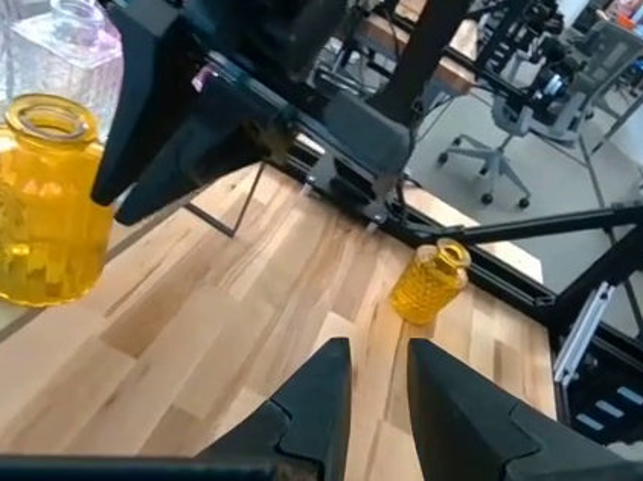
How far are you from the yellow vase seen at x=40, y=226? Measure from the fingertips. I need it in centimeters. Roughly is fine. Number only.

18

